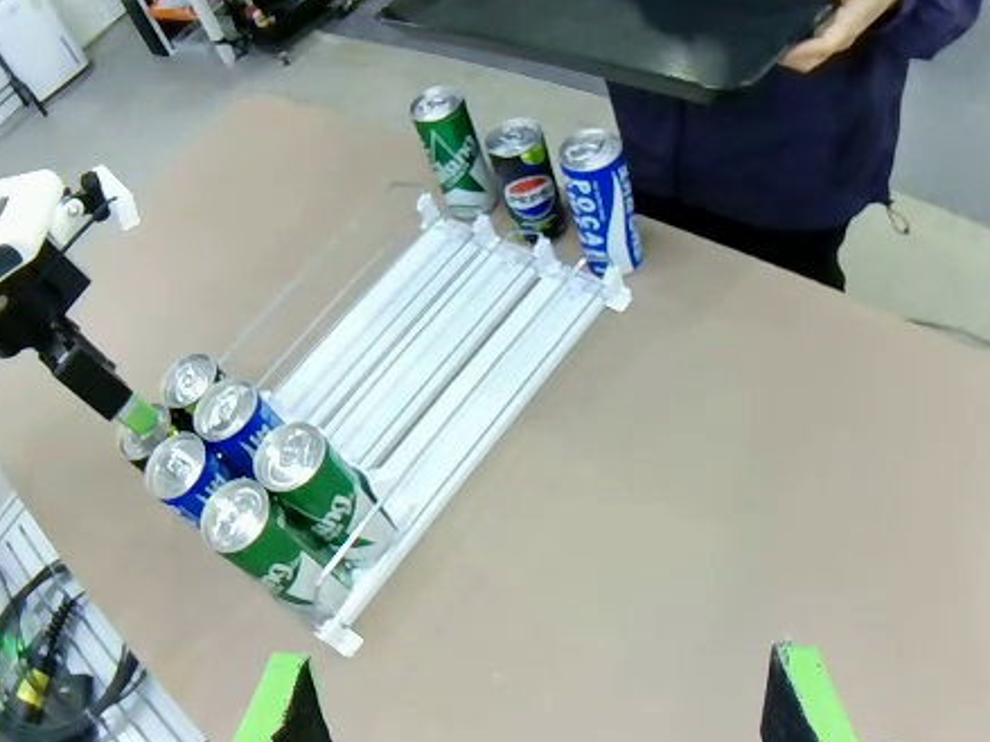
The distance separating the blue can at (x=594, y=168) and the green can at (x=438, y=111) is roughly 18.0 centimetres.
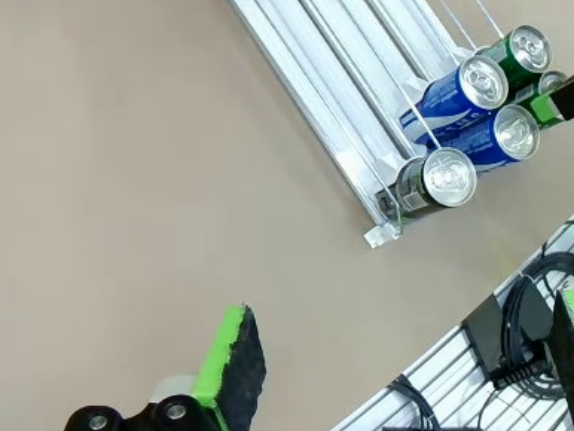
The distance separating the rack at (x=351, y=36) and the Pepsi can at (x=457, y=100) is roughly 17.1 centimetres.
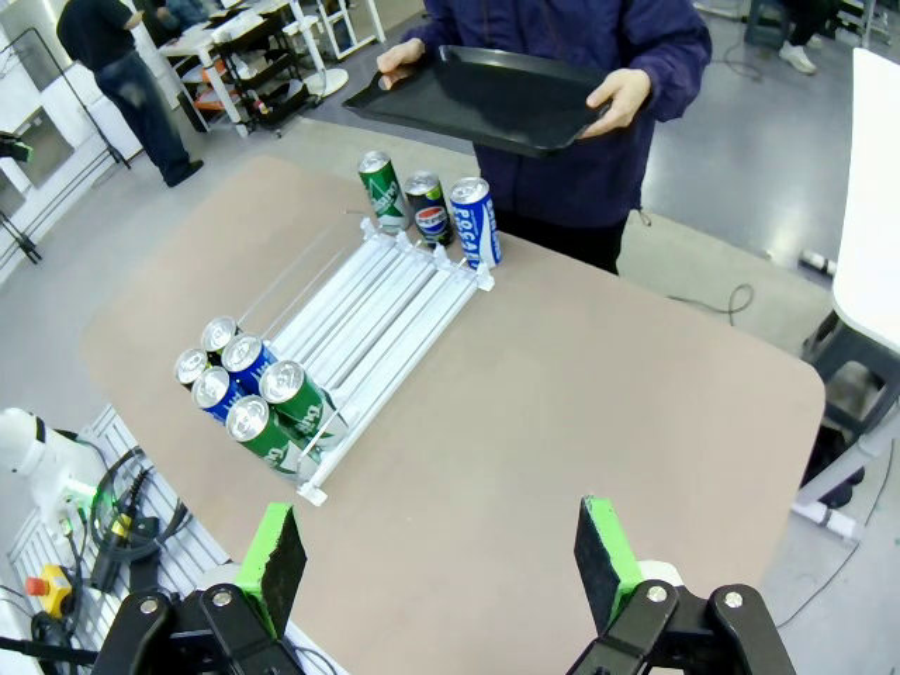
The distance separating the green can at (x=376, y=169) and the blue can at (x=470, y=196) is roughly 16.8 centimetres.
